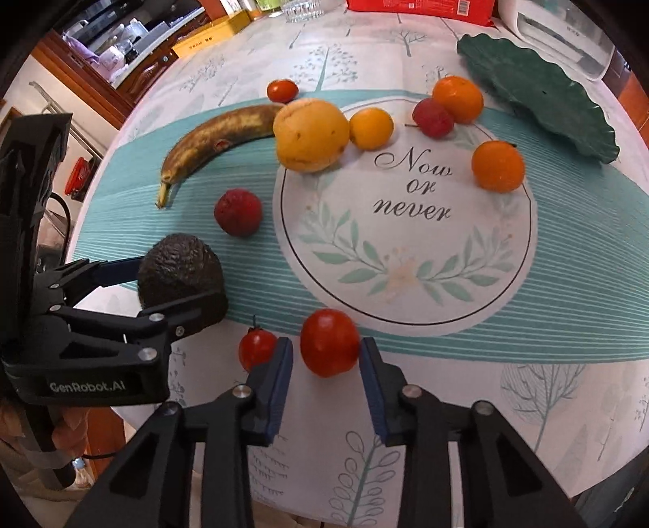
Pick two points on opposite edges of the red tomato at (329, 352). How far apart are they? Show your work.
True size ~ 3.7 cm
Endpoints: (328, 377), (331, 308)
Size in pixels = sqrt((331 - 328)**2 + (377 - 308)**2) = 69 px
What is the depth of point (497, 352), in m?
0.124
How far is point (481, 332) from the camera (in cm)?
13.0
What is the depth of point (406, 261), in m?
0.149
